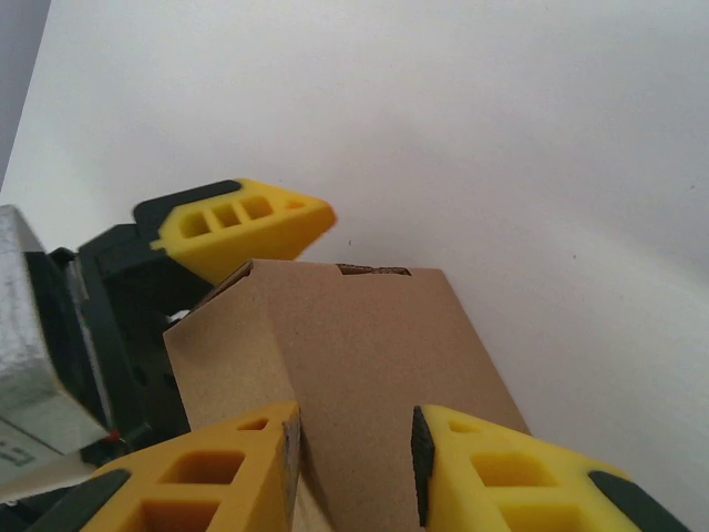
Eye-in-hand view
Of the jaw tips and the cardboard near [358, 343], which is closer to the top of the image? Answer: The cardboard near [358, 343] is closer to the top edge than the jaw tips.
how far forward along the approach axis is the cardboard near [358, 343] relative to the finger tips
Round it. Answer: That'd be 0.03 m.
